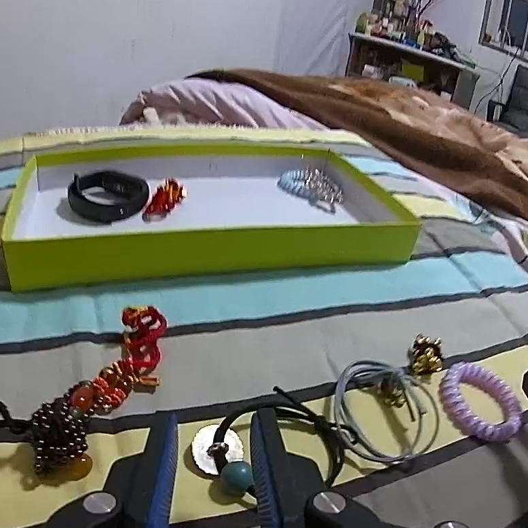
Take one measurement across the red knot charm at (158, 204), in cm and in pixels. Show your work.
True size ≈ 3.9 cm
Edges: (143, 218), (181, 184)
Size in pixels = sqrt((181 - 143)^2 + (218 - 184)^2) = 51 px
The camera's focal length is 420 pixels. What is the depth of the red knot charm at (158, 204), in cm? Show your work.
Distance = focal length * true size / size in pixels = 420 * 3.9 / 51 = 32.1 cm
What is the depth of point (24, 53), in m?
1.006
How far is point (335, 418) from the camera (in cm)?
17.7
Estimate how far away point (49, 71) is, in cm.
110.0
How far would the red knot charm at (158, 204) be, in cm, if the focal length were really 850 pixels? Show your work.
Distance = focal length * true size / size in pixels = 850 * 3.9 / 51 = 65.0 cm
